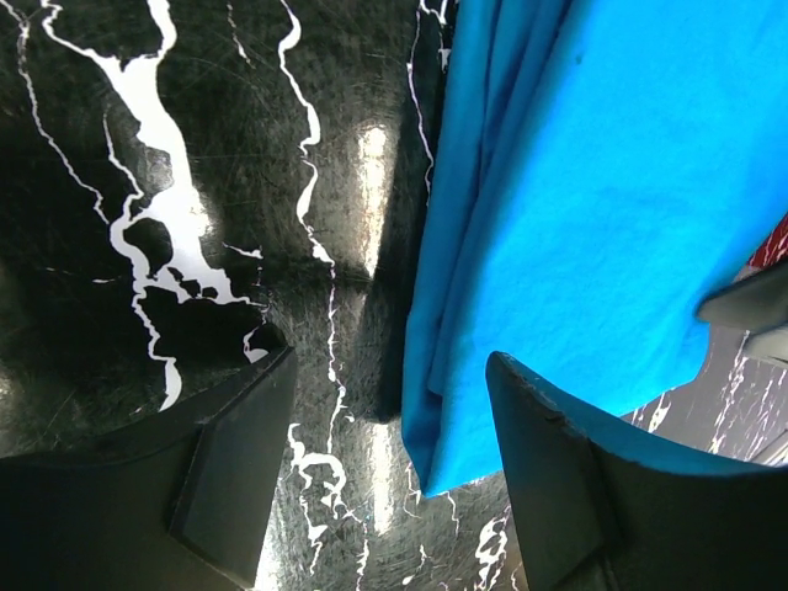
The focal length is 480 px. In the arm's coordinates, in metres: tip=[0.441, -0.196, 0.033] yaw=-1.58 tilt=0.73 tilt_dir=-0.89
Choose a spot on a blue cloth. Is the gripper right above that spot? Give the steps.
Blue cloth: at (611, 181)
Going straight down, the gripper lands at: (356, 336)
Gap right in the picture ≈ 0.088 m
Gap up in the picture ≈ 0.049 m
Picture right, in the arm's axes = (cos(yaw), sin(yaw)) = (cos(-1.58), sin(-1.58)) = (-0.009, -1.000)
Picture up, in the arm's axes = (-sin(yaw), cos(yaw)) = (1.000, -0.009)
Move = gap right * picture right + gap up * picture up = 0.088 * (-0.009, -1.000) + 0.049 * (1.000, -0.009) = (0.048, -0.088) m
Target = tip + move = (0.441, -0.196) + (0.048, -0.088) = (0.489, -0.284) m
Distance to move = sqrt(0.048^2 + (-0.088)^2) = 0.100 m
Lined up (within 0.02 m)? 0.100 >= 0.02, so no
